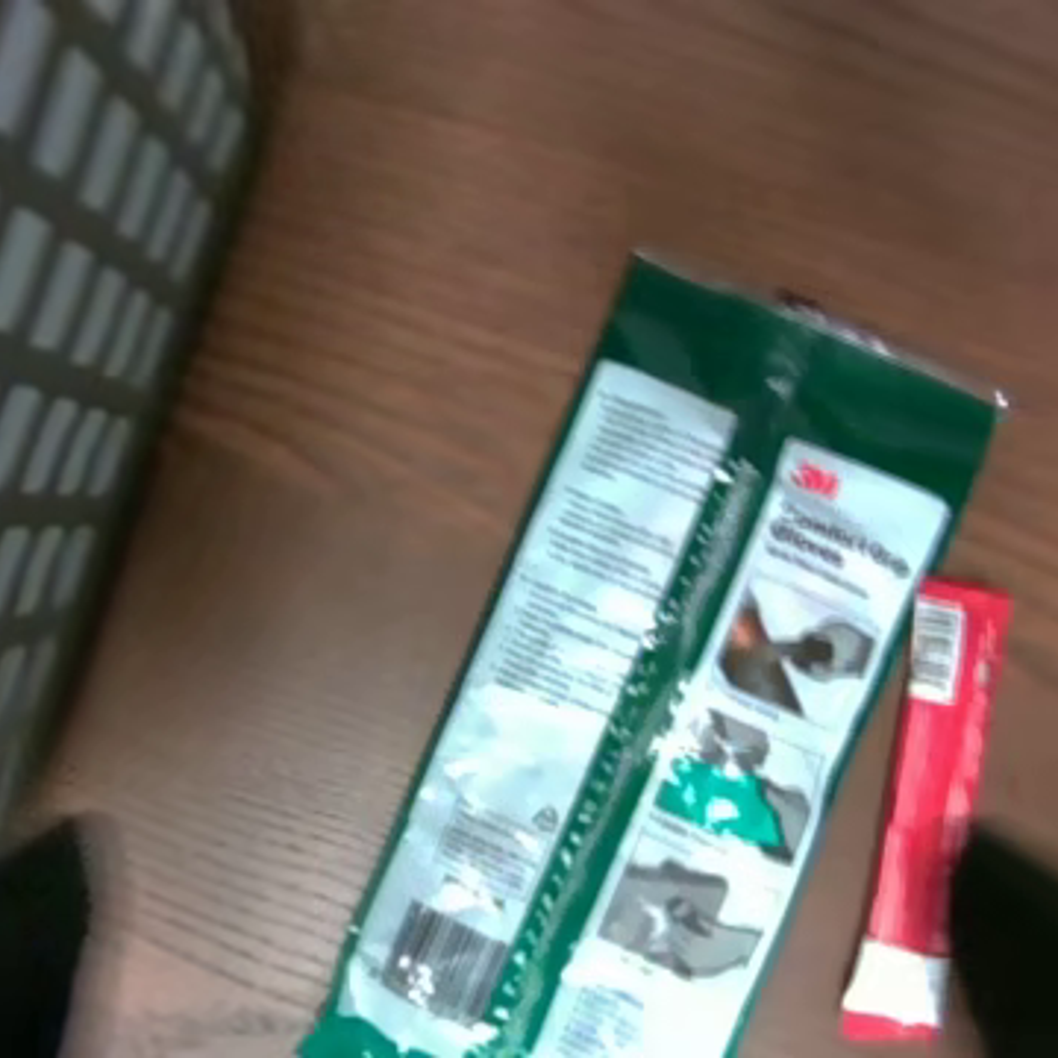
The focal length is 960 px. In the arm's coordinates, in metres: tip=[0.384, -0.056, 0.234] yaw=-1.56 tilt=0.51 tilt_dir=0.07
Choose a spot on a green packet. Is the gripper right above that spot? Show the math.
Green packet: at (768, 456)
Where the gripper would land: (528, 667)
Error right in the picture ≈ 0.081 m
Error up in the picture ≈ 0.072 m
Picture right, in the arm's axes = (cos(yaw), sin(yaw)) = (cos(-1.56), sin(-1.56)) = (0.011, -1.000)
Picture up, in the arm's axes = (-sin(yaw), cos(yaw)) = (1.000, 0.011)
Move = error right × picture right + error up × picture up = 0.081 × (0.011, -1.000) + 0.072 × (1.000, 0.011) = (0.073, -0.080) m
New position = tip + move = (0.384, -0.056) + (0.073, -0.080) = (0.457, -0.136) m
Distance to move = √(0.073² + (-0.080)²) = 0.108 m
Lined up (within 0.02 m)? 0.108 ≥ 0.02, so no
